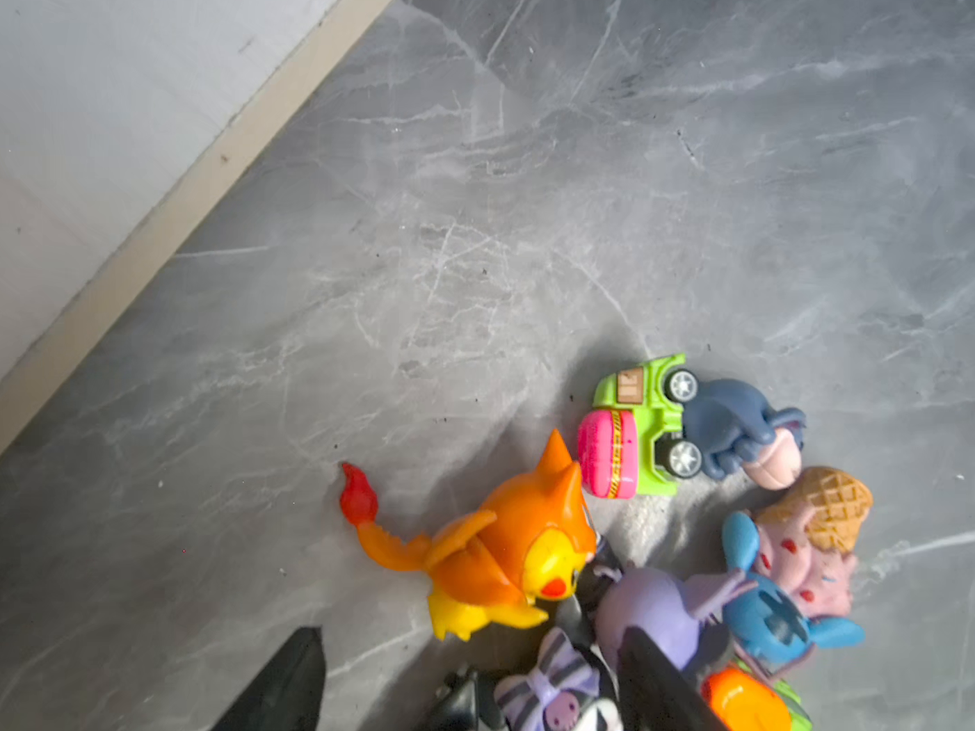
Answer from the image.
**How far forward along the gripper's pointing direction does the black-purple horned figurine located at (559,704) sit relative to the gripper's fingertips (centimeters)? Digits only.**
3

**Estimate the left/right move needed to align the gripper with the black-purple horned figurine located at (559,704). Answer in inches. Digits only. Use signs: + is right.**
+1

